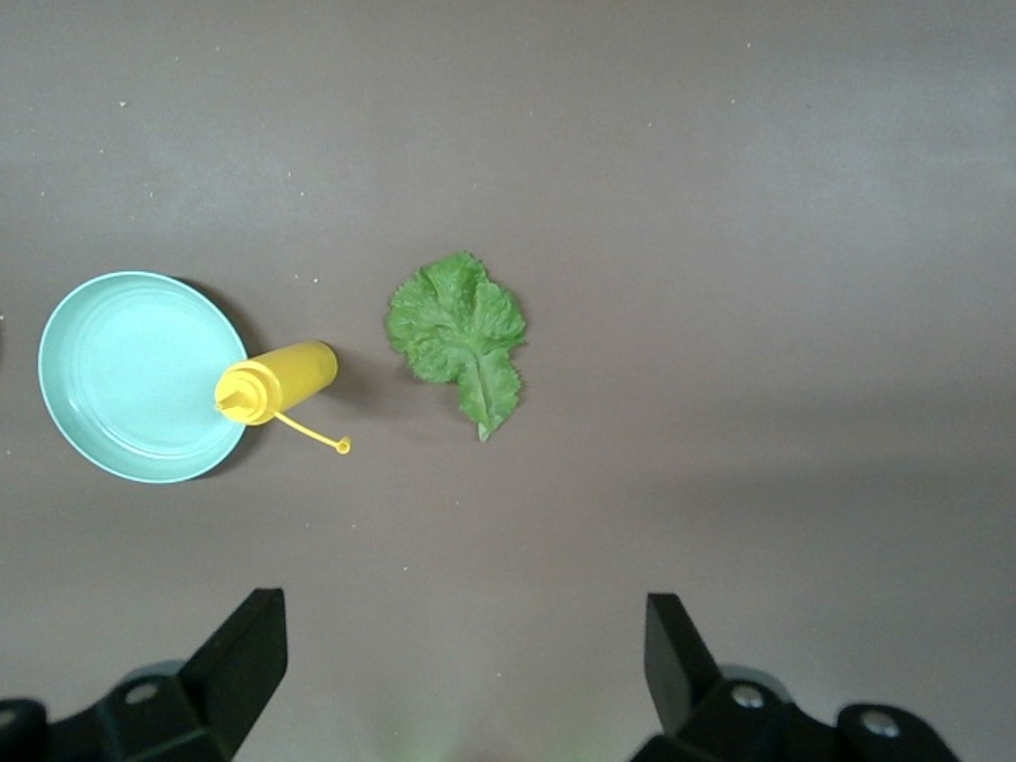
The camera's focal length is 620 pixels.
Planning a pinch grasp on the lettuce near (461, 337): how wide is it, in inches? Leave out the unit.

5.7

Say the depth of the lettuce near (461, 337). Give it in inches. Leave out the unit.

22.0

